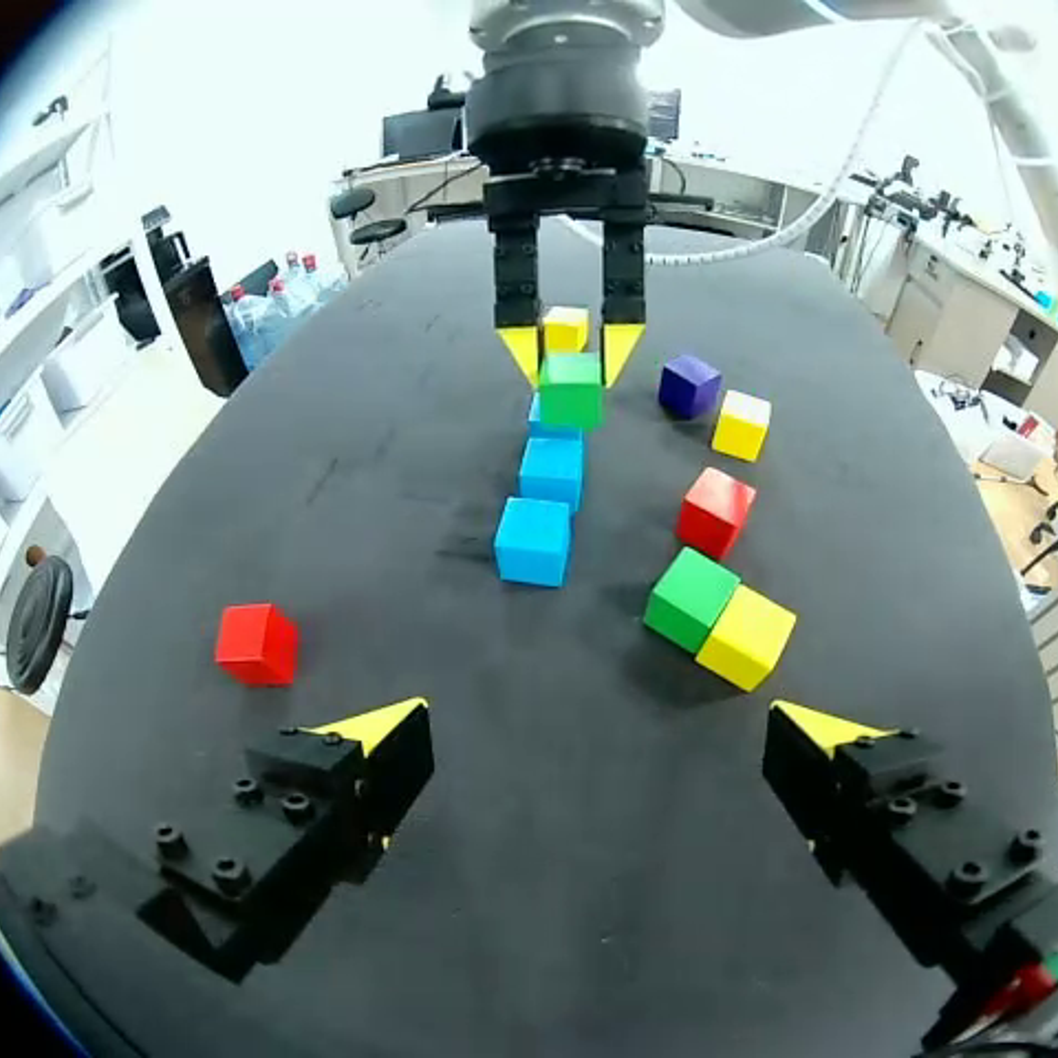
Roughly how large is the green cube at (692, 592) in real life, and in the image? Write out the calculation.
True span ≈ 4.1 cm
Endpoints: (665, 637), (712, 560)
Span in pixels = √((712 − 665)² + (637 − 560)²) = 90 px
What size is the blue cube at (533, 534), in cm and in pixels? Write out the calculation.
True span ≈ 3.9 cm
Endpoints: (528, 582), (537, 500)
Span in pixels = √((537 − 528)² + (582 − 500)²) = 82 px
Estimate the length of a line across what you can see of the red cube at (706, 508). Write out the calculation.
True span ≈ 3.0 cm
Endpoints: (687, 498), (741, 528)
Span in pixels = √((741 − 687)² + (528 − 498)²) = 62 px
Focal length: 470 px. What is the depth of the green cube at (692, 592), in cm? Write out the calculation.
Distance = focal length × true span ÷ span in pixels = 470 × 4.1 ÷ 90 = 21.4 cm
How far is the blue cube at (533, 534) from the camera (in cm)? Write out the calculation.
Distance = focal length × true span ÷ span in pixels = 470 × 3.9 ÷ 82 = 22.4 cm
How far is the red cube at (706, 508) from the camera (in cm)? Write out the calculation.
Distance = focal length × true span ÷ span in pixels = 470 × 3.0 ÷ 62 = 22.7 cm
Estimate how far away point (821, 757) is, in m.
0.075
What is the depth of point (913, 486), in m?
0.290
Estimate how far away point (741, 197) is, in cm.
213.0
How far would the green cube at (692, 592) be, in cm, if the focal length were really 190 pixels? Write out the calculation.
Distance = focal length × true span ÷ span in pixels = 190 × 4.1 ÷ 90 = 8.7 cm
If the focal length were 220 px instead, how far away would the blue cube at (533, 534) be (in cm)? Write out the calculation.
Distance = focal length × true span ÷ span in pixels = 220 × 3.9 ÷ 82 = 10.5 cm
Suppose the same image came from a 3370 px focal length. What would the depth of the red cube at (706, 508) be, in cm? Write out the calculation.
Distance = focal length × true span ÷ span in pixels = 3370 × 3.0 ÷ 62 = 163.1 cm
